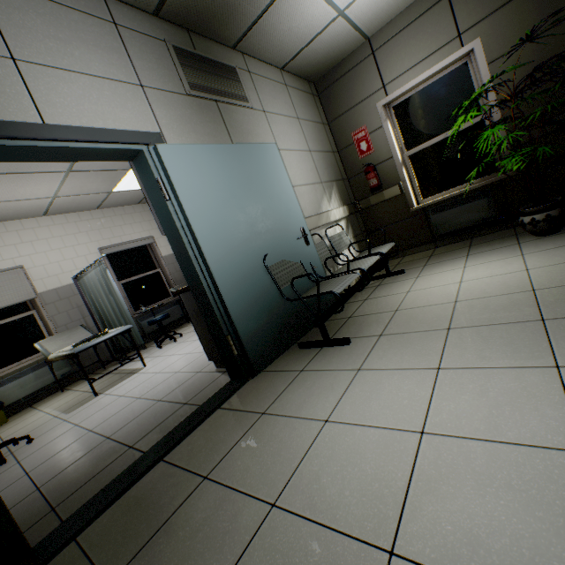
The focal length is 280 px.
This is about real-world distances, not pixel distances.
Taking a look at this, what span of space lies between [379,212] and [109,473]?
484 cm

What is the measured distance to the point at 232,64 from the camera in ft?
10.6

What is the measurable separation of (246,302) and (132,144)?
1.50 meters

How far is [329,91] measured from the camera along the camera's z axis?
185 inches

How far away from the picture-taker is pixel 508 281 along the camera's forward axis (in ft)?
7.76

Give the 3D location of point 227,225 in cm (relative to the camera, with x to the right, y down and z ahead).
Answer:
(-49, -50, 249)

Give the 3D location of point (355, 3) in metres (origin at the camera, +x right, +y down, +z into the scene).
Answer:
(0.86, -3.31, 3.35)

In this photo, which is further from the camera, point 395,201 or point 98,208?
point 98,208

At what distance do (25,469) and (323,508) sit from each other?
115 inches

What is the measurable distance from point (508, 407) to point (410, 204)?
3.98 meters

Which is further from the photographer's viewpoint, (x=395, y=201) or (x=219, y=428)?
(x=395, y=201)

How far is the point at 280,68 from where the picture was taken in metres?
4.01

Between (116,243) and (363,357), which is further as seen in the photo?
(116,243)

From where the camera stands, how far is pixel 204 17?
108 inches

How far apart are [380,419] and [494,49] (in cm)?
464

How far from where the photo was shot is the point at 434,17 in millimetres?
3695

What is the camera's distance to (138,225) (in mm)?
7160

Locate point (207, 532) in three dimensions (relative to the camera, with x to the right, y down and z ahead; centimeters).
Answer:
(-31, 104, 118)

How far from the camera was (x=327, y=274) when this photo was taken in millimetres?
3846

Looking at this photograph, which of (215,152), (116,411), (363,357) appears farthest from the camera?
(116,411)

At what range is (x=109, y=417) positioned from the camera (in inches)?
116

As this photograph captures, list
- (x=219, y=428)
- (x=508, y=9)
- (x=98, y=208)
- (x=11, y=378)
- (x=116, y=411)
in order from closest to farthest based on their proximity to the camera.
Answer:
1. (x=219, y=428)
2. (x=116, y=411)
3. (x=508, y=9)
4. (x=11, y=378)
5. (x=98, y=208)

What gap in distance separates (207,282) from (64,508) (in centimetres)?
167
